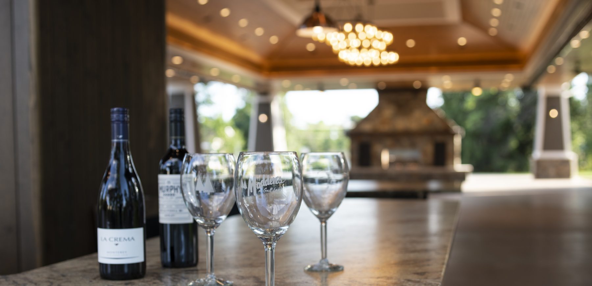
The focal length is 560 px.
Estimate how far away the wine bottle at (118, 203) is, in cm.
98.6
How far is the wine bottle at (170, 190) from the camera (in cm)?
105.4
